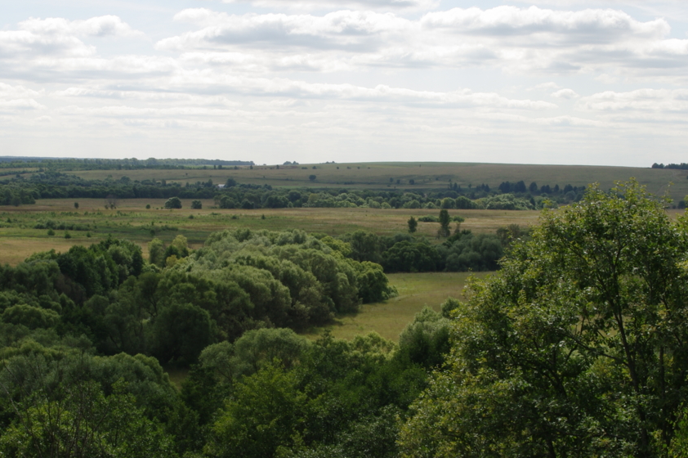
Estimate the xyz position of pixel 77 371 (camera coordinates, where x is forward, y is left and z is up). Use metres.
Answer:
(59.96, 21.14, -11.32)

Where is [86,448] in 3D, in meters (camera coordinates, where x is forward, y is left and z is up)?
(28.35, 9.69, -8.26)

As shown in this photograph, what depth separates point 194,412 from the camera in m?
53.1

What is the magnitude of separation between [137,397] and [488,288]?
3990cm

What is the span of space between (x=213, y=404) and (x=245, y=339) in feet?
57.7

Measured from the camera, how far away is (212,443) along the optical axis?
1801 inches

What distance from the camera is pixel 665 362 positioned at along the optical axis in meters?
24.8

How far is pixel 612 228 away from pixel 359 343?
49798 millimetres

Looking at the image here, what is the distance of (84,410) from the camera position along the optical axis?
19851 millimetres

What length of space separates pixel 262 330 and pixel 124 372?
16.5m

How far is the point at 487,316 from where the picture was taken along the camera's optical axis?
25077mm

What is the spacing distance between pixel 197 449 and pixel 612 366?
32464mm

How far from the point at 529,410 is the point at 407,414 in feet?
70.9

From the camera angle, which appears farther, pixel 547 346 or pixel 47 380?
pixel 47 380

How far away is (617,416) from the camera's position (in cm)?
2285

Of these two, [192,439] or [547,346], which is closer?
[547,346]

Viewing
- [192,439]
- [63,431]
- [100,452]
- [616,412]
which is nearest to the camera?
[616,412]

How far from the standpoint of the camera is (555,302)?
24.4 m

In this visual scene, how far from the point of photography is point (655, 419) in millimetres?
22863

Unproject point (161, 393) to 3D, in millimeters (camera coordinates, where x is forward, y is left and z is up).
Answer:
(59614, 14365, -12972)

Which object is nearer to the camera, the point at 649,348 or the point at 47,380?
the point at 649,348

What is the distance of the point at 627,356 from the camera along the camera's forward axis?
2488 cm

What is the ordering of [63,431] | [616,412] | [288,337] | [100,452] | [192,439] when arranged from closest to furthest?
[616,412] → [63,431] → [100,452] → [192,439] → [288,337]
